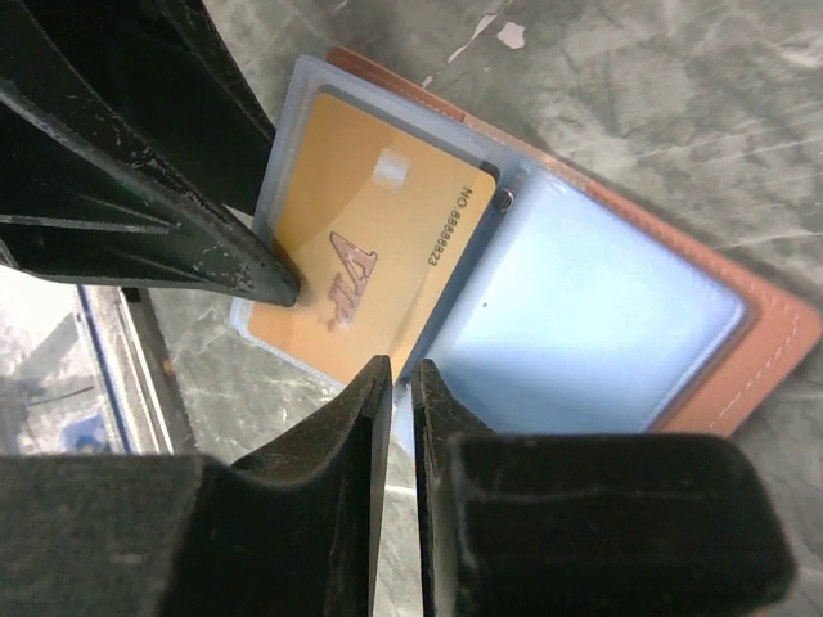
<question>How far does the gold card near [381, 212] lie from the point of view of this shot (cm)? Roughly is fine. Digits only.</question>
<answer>14</answer>
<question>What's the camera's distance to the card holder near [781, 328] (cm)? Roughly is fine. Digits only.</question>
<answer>10</answer>
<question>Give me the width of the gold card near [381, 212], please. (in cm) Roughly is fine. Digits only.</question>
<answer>5</answer>
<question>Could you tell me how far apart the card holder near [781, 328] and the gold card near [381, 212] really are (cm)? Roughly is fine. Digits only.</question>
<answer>10</answer>
